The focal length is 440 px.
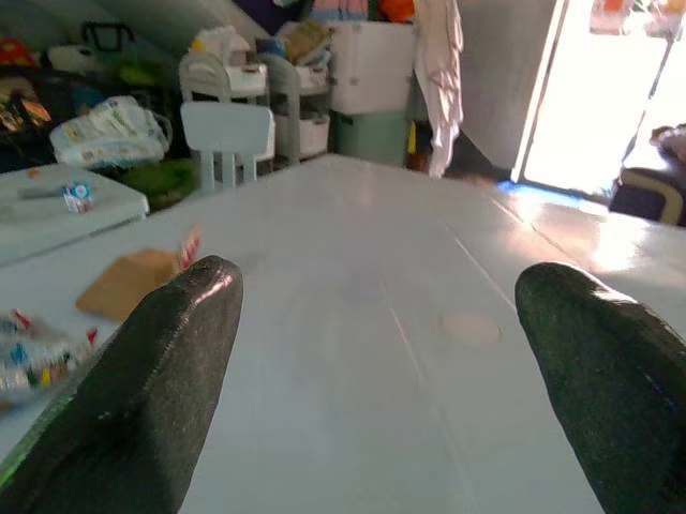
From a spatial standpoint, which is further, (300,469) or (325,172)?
(325,172)

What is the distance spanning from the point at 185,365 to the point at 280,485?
18.4 centimetres

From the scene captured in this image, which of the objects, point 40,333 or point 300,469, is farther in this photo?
point 40,333

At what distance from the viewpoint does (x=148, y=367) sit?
0.061 meters

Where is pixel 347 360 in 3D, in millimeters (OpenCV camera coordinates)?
(5, 79, 314)

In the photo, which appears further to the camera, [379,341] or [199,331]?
[379,341]

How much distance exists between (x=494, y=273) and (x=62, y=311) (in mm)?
391

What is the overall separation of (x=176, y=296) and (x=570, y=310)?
73mm

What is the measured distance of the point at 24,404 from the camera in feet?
0.848

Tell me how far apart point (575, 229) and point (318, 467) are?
1.579ft

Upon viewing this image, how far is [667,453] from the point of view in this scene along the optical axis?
62 mm

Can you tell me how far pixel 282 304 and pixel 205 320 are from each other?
0.974ft

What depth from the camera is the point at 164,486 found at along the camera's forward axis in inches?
2.53

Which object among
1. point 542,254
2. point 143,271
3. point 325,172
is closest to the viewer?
point 143,271

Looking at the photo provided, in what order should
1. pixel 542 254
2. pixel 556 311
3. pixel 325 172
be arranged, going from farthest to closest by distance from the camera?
pixel 325 172 > pixel 542 254 > pixel 556 311

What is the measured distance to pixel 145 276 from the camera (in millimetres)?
374

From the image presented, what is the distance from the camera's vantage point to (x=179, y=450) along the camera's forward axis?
6.8cm

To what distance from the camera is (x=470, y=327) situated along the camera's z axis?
358mm

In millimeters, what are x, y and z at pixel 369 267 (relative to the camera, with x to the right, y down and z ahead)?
(28, 16, 441)

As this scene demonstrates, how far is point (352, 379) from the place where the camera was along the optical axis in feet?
0.972

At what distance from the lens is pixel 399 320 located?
0.362 m

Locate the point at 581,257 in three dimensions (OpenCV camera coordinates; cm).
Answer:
(27.3, 0.8, 49.2)

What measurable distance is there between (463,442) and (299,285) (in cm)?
20.3
